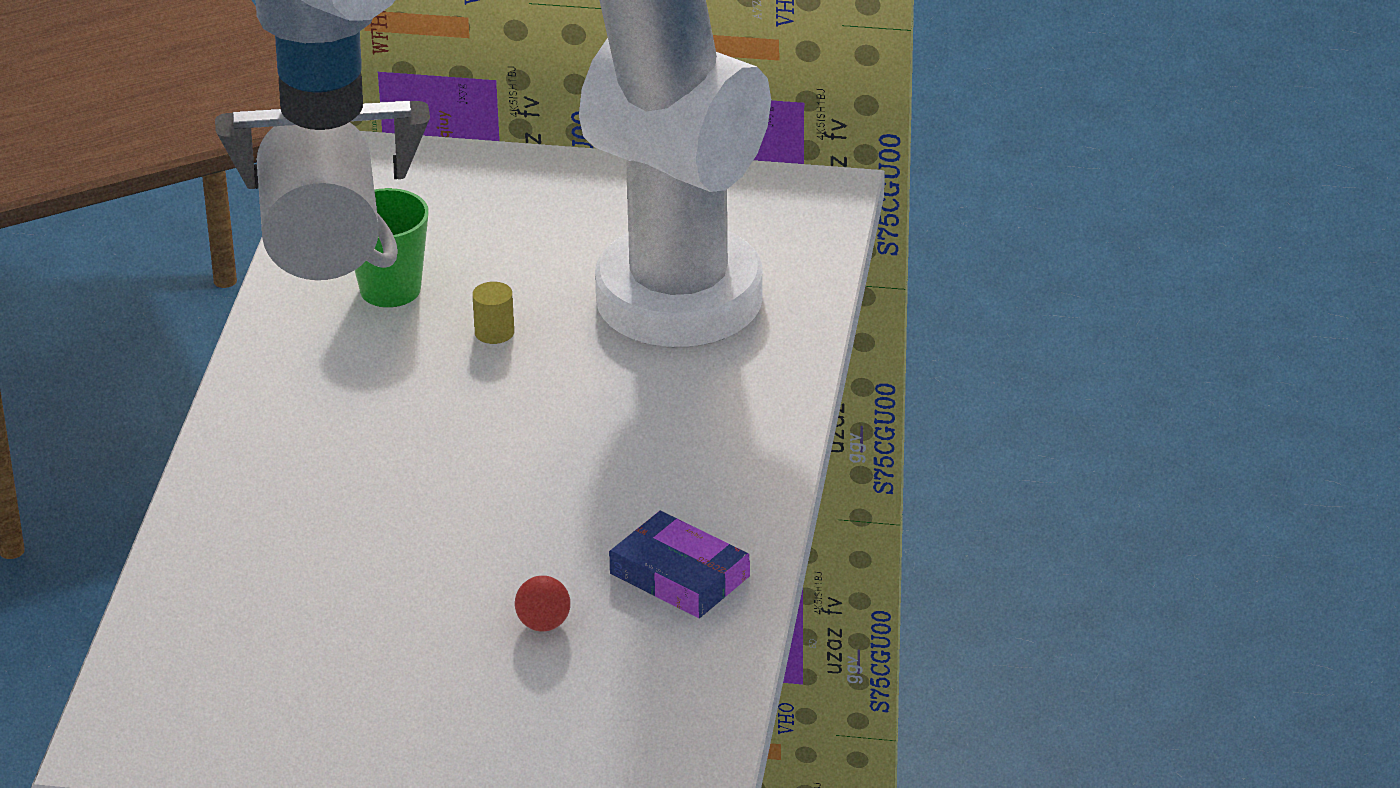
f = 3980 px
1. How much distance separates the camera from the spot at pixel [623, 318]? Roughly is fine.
About 3.2 m
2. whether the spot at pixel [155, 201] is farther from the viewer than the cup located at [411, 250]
Yes
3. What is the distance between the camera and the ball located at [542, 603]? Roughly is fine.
About 2.9 m
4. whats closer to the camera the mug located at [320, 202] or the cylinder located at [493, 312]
The mug
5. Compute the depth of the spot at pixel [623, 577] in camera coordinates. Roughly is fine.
About 3.0 m
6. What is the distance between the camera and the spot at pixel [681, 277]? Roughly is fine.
About 3.2 m
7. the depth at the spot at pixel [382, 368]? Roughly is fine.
About 3.2 m
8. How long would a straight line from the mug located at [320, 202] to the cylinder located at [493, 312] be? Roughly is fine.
About 0.5 m
